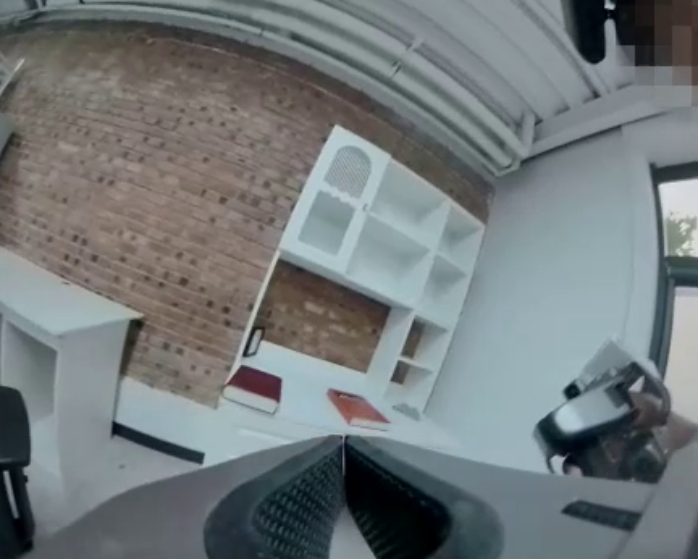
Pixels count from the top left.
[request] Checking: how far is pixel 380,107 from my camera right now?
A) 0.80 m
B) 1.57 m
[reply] B
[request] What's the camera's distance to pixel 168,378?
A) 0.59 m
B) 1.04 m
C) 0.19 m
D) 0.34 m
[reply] B
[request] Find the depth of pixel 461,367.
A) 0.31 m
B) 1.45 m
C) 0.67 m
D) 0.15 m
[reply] B
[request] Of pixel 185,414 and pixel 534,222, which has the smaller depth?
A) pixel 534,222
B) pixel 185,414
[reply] B
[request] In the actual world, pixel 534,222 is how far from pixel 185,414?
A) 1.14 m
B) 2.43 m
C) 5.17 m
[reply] B
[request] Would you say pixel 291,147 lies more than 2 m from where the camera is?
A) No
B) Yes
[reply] A
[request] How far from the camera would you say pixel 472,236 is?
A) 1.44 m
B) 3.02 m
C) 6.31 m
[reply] A
